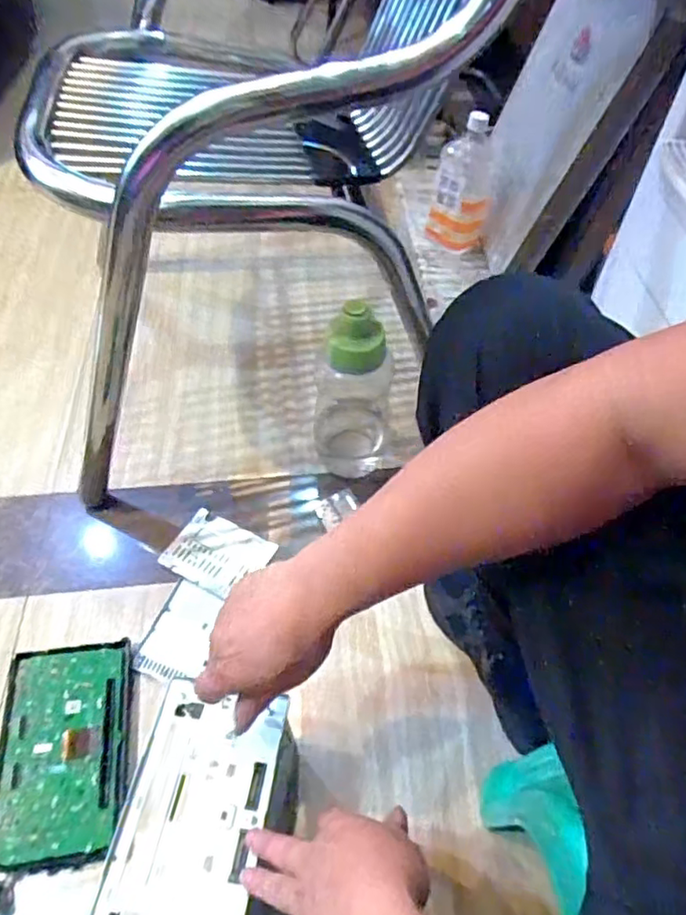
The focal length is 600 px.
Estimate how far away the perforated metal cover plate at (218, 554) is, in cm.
80.5
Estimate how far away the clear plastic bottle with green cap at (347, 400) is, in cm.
80.6
